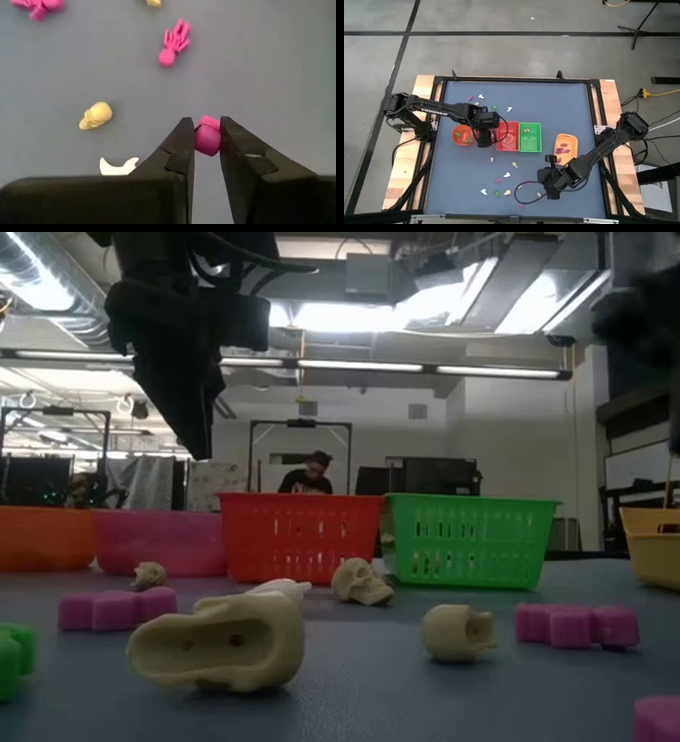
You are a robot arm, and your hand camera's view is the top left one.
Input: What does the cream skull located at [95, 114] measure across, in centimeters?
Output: approximately 1.4 centimeters
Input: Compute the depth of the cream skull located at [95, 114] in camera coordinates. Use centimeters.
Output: approximately 15.9 centimeters
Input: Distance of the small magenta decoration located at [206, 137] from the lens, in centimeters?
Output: approximately 9.4 centimeters
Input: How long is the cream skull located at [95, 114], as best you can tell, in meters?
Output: approximately 0.025 meters
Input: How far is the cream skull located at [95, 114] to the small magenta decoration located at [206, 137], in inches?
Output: approximately 3.7 inches
